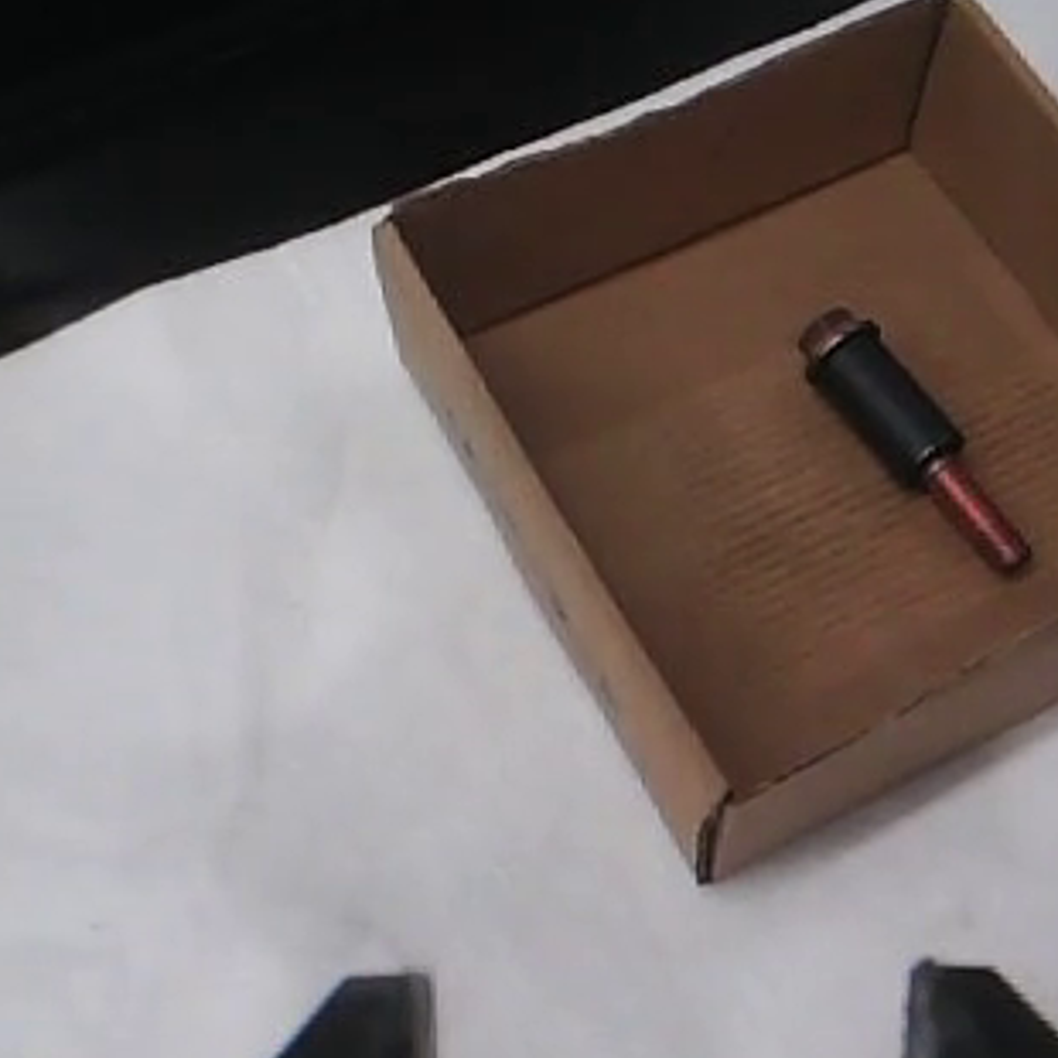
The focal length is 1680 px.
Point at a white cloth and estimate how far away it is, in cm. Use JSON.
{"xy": [110, 701], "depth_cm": 36.6}
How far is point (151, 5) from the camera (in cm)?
45.3
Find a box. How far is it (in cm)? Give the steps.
Pixel: (793, 639)
Opposite edges: (713, 90), (1032, 712)
Apparent span = √((1032 − 713)² + (712 − 90)²) = 699 px
Physical span ≈ 15.5 cm
Depth = focal length × physical span ÷ apparent span = 1680 × 15.5 ÷ 699 = 37.3 cm
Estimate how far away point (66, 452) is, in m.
0.393
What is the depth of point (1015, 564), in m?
0.372
